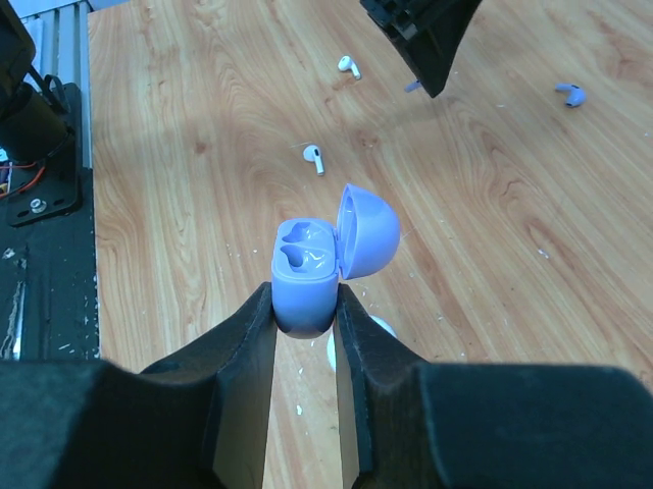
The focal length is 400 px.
The estimated distance from the pale purple charging case @ (306,270) to the surface at (74,41) is 61.0 cm.
By my estimate, the pale purple charging case @ (306,270) is 11.9 cm from the camera.
The surface at (126,289) has a depth from the camera of 33.5 cm.
Of the surface at (74,41) and the surface at (244,141), the more distant from the viewpoint is the surface at (74,41).
